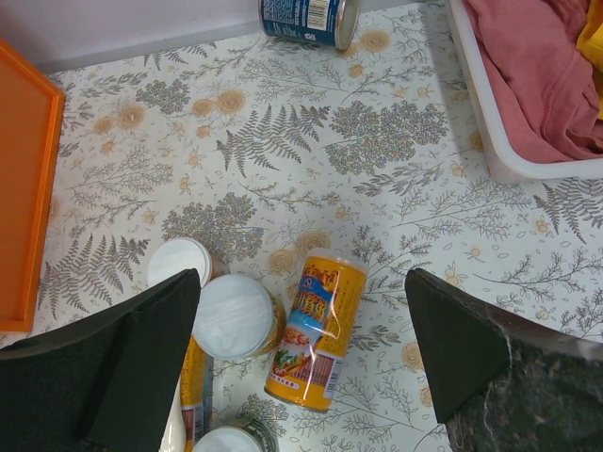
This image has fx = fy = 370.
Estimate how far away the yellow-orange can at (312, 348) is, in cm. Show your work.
Real size: about 14.0 cm
Opposite edges: (295, 403), (343, 255)
Apparent size = sqrt((343 - 295)^2 + (403 - 255)^2) = 156 px
Distance = focal length * real size / apparent size = 370 * 14.0 / 156 = 33.2 cm
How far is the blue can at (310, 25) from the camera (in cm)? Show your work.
Real size: about 12.4 cm
Opposite edges: (261, 25), (355, 25)
Apparent size = 355 - 261 = 94 px
Distance = focal length * real size / apparent size = 370 * 12.4 / 94 = 48.8 cm
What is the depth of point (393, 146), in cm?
45.4
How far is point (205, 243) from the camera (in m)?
0.447
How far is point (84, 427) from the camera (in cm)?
7.3
